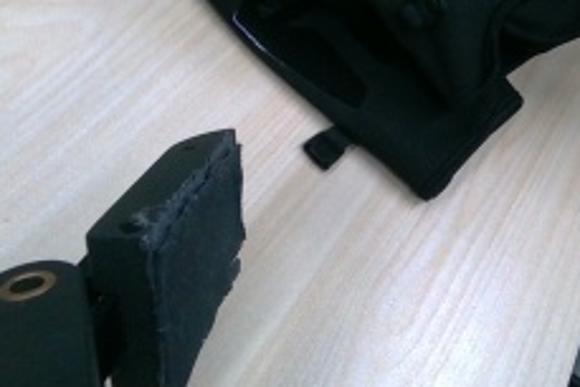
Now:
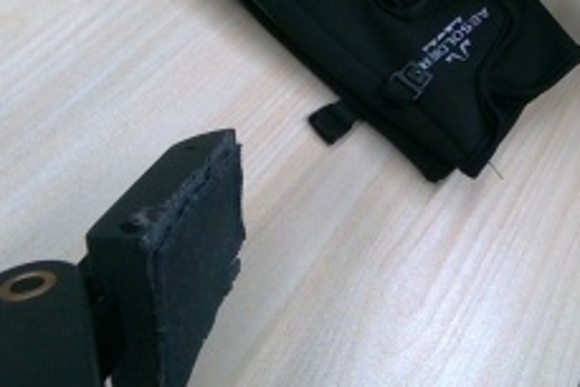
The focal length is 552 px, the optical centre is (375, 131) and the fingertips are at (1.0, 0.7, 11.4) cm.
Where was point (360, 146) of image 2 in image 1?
[353, 171]
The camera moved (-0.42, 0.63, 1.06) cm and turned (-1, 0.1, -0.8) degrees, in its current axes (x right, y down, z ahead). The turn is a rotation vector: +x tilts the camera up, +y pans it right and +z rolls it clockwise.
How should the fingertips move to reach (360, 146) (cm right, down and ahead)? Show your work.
In image 1: (353, 171)
Lens distortion: small
Corrected for the turn = (353, 171) rotated by (1, -0.1, 0.8) degrees = (352, 161)
Parallax in y = 161 − 146 = 15 px
Pixels from centre = 161 − 131 = 30 px
Depth = (focal length × move down − pixels from centre × move ahead) / parallax = (552 × 0.63 − 30 × 1.06) / 15 = (347.76 − 31.8) / 15 = 315.96 / 15 = 21.1 cm
Right of the camera = (x − centre x) × depth / focal length = (360 − 375) × 21.1 / 552 = -0.6 cm
Down from the camera = (y − centre y) × depth / focal length = (146 − 131) × 21.1 / 552 = 0.6 cm
Offset = (right, down, depth) − fingertips = (-0.6, 0.6, 21.1) − (1.0, 0.7, 11.4) = (-1.6, -0.1, 9.7) cm
Would the fingertips close on that exact spot? no
